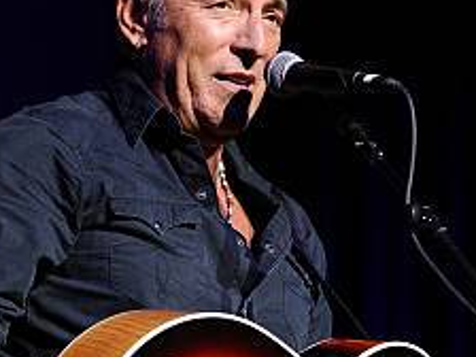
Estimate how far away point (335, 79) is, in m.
5.227
